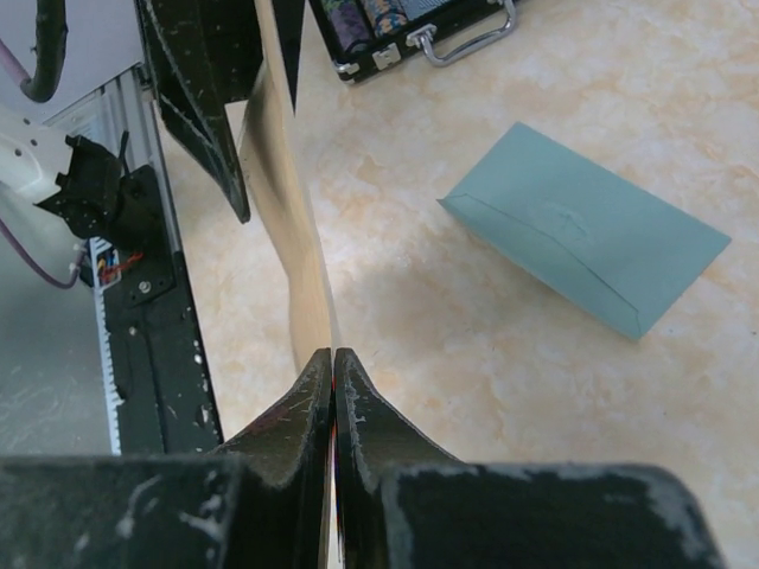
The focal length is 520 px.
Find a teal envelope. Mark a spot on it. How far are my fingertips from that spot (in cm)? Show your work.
Where the fingertips would meet: at (335, 359), depth ~ 14.9 cm
Teal envelope: at (594, 236), depth ~ 45.5 cm
Ahead = object depth - fingertip depth = 45.5 - 14.9 = 30.6 cm
Right of the fingertips ~ 22.3 cm
Down from the fingertips ~ -6.6 cm
Total distance = sqrt(ahead**2 + right**2 + down**2) = sqrt(30.6**2 + 22.3**2 + (-6.6)**2) = 38.4 cm
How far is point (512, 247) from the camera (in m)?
0.478
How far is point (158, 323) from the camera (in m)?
0.592
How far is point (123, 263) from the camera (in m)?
0.636
